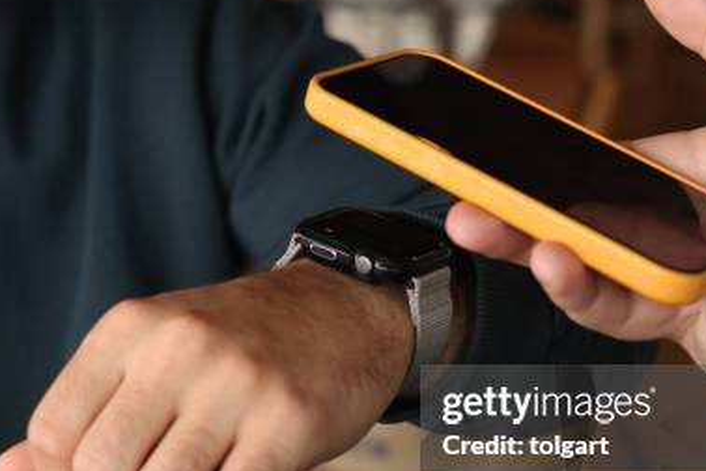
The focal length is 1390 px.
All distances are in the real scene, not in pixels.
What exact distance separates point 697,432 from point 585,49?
8.51ft

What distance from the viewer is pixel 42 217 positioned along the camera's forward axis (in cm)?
100

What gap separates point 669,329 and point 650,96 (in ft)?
7.53

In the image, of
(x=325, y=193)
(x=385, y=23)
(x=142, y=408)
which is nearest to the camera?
(x=142, y=408)

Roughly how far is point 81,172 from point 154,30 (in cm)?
12

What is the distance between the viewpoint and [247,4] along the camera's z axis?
106 centimetres

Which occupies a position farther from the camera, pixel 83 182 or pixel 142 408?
pixel 83 182

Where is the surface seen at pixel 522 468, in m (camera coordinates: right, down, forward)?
(0.10, 0.14, 0.81)

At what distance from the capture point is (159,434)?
0.61m

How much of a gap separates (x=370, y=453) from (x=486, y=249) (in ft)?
1.77

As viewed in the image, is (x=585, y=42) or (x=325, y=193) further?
(x=585, y=42)

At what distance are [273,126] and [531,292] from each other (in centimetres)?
28

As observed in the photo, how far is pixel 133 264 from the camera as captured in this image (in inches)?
39.5

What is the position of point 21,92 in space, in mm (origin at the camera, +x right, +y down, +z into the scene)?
(-242, -104, 1013)

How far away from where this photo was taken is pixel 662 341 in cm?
78

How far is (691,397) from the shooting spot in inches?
30.7

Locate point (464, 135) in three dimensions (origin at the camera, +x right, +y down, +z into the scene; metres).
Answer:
(0.05, -0.05, 0.67)

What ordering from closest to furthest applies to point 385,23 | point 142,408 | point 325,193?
point 142,408
point 325,193
point 385,23

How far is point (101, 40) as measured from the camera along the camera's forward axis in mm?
1031

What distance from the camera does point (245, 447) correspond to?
0.62 m

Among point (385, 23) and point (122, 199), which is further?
point (385, 23)

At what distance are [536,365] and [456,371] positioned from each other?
0.22 feet

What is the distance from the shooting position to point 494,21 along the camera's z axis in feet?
9.84
